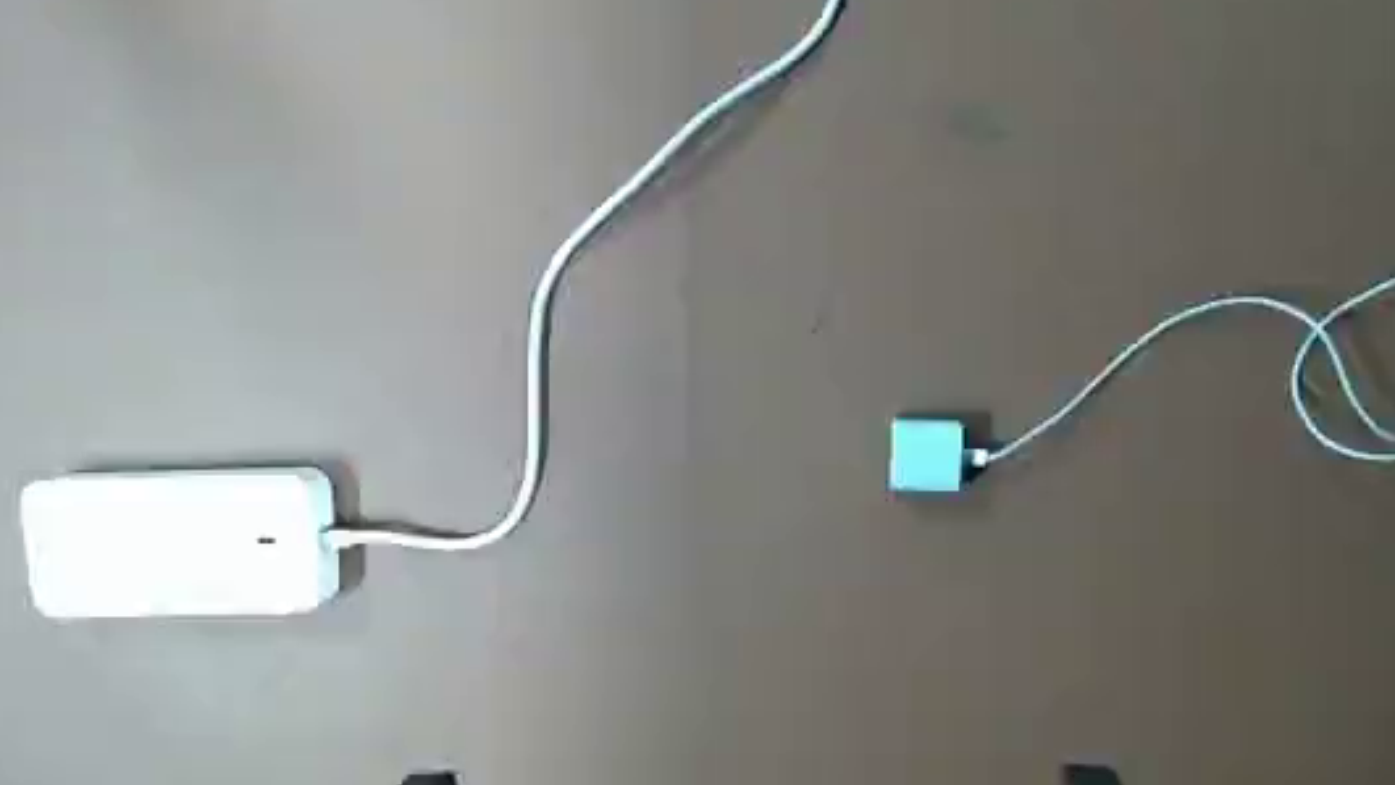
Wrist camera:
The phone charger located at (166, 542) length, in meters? approx. 0.187 meters
